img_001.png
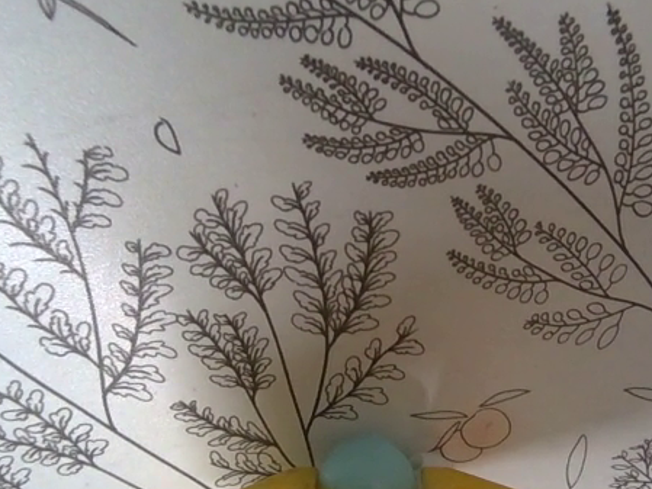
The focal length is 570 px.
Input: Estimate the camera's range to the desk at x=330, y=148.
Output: 7.1cm from the camera.
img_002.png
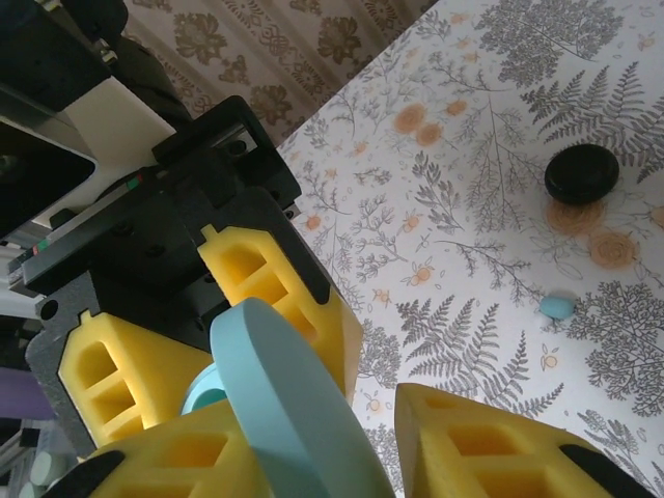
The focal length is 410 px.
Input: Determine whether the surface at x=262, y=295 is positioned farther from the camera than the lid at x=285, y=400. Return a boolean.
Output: True
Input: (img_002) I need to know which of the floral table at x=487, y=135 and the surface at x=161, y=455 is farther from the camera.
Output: The more distant is the floral table at x=487, y=135.
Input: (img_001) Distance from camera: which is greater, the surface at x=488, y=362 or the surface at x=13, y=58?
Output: The surface at x=488, y=362.
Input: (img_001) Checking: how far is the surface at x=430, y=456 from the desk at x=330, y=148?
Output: 5.8cm or so.
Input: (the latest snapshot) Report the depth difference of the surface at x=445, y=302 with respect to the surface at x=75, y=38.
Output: The surface at x=445, y=302 sits 26.4cm further back.
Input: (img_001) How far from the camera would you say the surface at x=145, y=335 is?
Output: Around 8.1cm.
